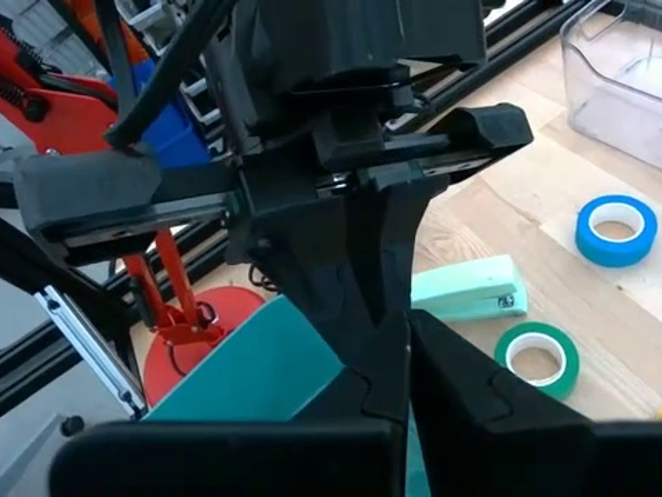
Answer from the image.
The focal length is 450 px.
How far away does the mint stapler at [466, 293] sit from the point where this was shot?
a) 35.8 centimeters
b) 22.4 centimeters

a

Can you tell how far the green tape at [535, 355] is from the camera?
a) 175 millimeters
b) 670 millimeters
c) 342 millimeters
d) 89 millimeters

c

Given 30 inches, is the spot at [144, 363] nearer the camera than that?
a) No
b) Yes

b

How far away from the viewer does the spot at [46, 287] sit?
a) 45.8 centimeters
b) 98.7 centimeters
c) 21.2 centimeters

a

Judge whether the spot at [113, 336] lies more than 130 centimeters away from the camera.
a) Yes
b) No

b

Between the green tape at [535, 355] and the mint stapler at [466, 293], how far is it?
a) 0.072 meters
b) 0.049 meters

a

